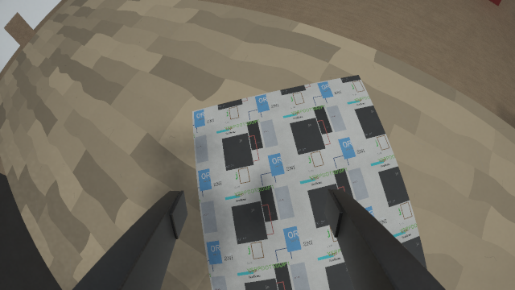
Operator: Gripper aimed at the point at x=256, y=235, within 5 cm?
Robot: No
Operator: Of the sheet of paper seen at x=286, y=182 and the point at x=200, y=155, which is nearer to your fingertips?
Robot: The sheet of paper seen at x=286, y=182
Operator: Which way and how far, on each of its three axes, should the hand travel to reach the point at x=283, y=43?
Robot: 3.9 cm to the right, 9.4 cm up and 23.9 cm forward
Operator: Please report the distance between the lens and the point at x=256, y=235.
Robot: 22.1 cm
